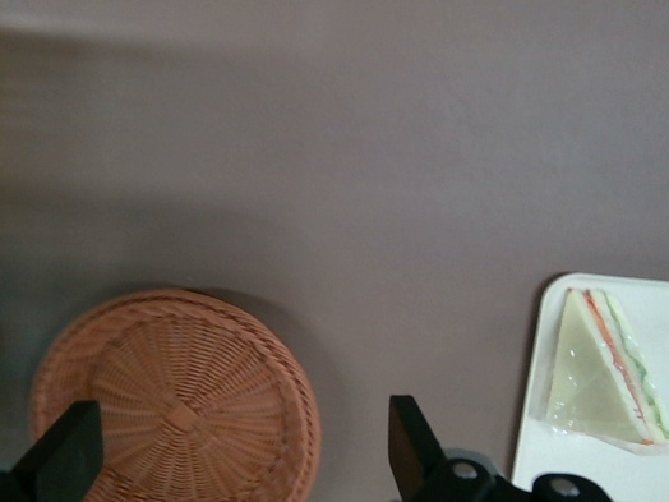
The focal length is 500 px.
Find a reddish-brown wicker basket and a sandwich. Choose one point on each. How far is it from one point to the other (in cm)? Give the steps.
Reddish-brown wicker basket: at (211, 428), depth: about 53.0 cm
Sandwich: at (603, 397), depth: about 48.3 cm
Difference across the image: about 39.7 cm
Depth difference = 53.0 - 48.3 = 4.7 cm
Distance = sqrt(difference across the image^2 + depth difference^2) = sqrt(39.7^2 + 4.7^2) = 40.0 cm
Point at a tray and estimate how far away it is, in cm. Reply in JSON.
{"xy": [665, 492], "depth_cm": 52.4}
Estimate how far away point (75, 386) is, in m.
0.52
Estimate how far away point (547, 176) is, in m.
0.49
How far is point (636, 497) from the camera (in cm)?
52.7
